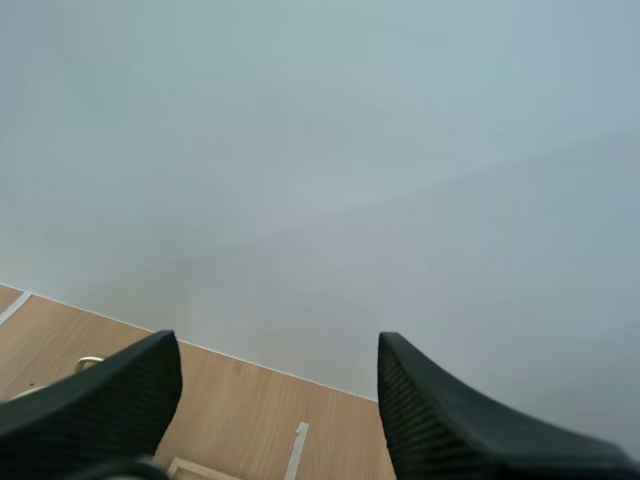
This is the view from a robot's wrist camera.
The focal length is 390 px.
Operator: Checking: how far is pixel (246, 379) from my camera right now (millimetres)? Number only.
Robot: 534
Operator: What's the distance from my viewpoint to pixel (197, 431) (millimetres)? Number only.
Robot: 475
Operator: Depth reading at pixel (71, 249) (millimetres)? Number only.
Robot: 479
Operator: Pixel (560, 67) or pixel (615, 426), which one's closer?
Robot: pixel (560, 67)
Operator: Tell me the distance from the viewpoint to pixel (295, 282). Answer in millimetres. Number only.
Robot: 420
Operator: Please report the distance between the lens and pixel (196, 252). Answer in millimetres. Number only.
Robot: 426
